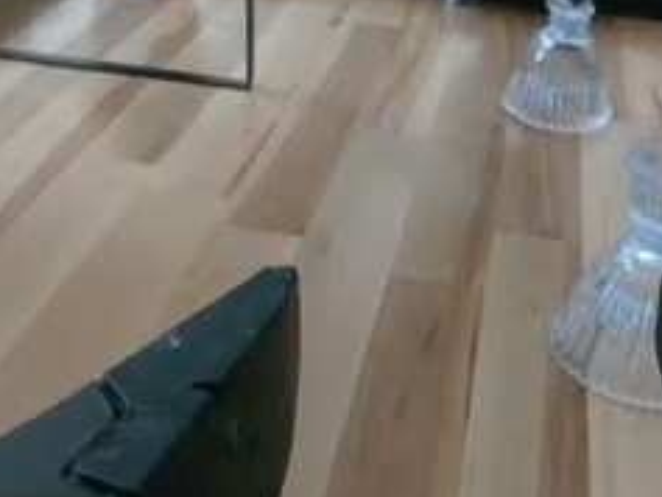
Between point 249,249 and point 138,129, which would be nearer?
point 249,249

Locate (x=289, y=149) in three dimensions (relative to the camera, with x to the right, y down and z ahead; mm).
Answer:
(-22, -56, 504)

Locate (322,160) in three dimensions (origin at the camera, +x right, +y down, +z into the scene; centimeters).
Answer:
(-0.4, -4.9, 49.7)

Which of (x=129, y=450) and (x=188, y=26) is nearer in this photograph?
(x=129, y=450)

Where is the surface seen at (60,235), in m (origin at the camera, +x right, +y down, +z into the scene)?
(-0.124, -0.007, 0.428)

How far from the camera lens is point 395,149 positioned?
50.9cm

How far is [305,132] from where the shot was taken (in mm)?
521

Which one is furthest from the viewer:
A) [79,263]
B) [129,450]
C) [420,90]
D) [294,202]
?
[420,90]

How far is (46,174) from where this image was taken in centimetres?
47.3

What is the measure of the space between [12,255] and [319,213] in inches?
5.58

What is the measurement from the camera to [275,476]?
9.7 centimetres

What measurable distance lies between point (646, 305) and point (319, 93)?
28.5 cm

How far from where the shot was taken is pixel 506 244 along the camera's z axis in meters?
0.433

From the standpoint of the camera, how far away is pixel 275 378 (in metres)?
0.094

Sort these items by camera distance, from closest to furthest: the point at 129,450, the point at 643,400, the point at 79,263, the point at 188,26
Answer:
the point at 129,450, the point at 643,400, the point at 79,263, the point at 188,26

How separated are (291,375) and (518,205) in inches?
14.82

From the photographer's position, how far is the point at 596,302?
0.353 m

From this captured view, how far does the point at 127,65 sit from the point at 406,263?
0.877 feet

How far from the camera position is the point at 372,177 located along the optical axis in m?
0.481

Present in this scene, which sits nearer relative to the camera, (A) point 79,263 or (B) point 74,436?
(B) point 74,436

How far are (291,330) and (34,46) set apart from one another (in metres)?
0.562

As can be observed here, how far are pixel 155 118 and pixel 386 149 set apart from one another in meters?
0.137

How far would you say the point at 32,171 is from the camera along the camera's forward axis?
1.558ft
